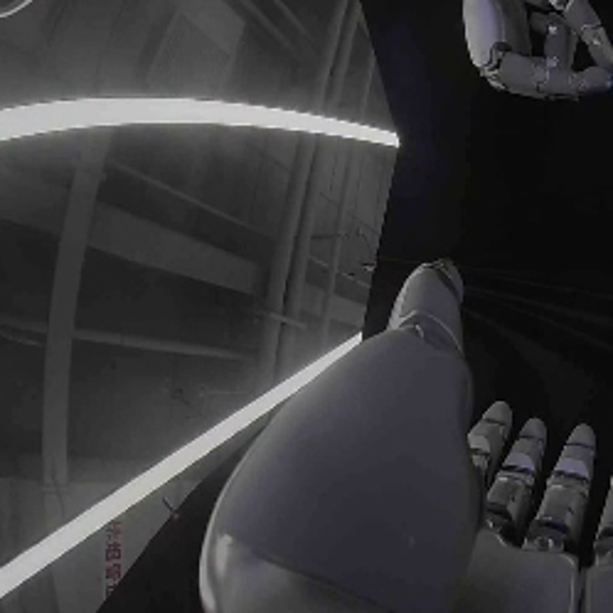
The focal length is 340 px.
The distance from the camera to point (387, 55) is 1.51 meters.
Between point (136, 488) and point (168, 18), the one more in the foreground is point (136, 488).
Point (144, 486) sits 1.34 meters from the camera.
